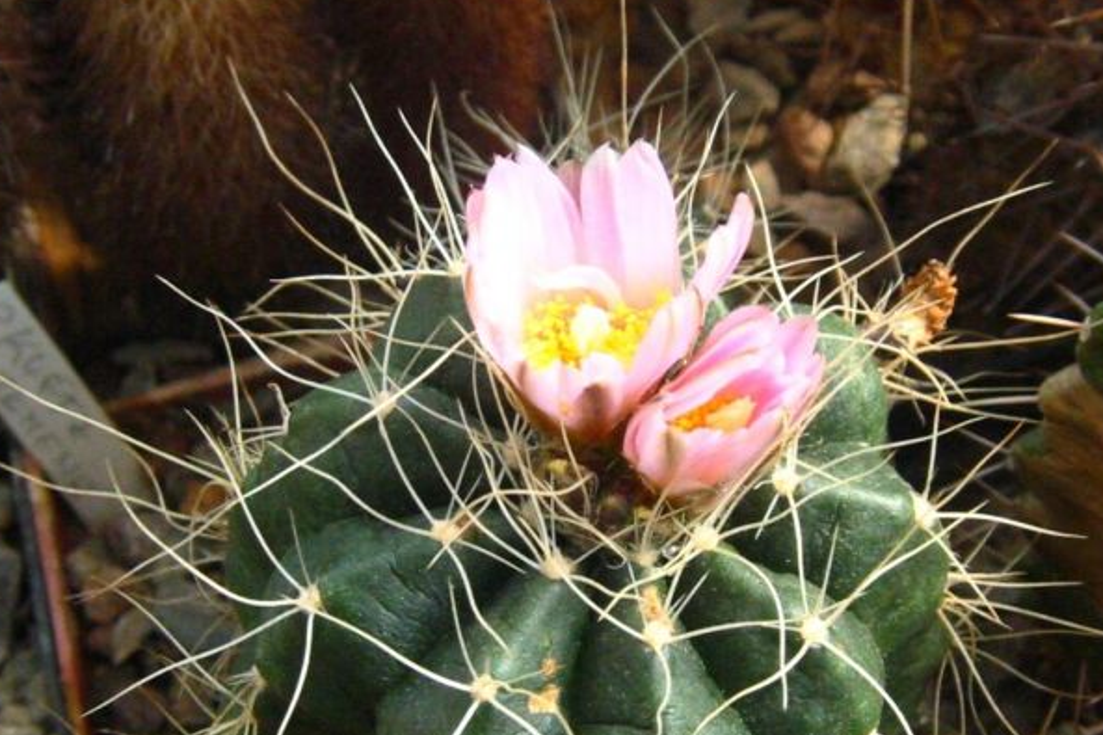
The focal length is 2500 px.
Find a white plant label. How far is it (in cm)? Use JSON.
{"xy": [38, 395], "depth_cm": 42.5}
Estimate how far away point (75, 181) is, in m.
0.457
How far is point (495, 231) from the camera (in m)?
0.300
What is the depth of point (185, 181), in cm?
43.5
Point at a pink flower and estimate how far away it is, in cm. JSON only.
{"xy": [586, 283], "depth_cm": 30.7}
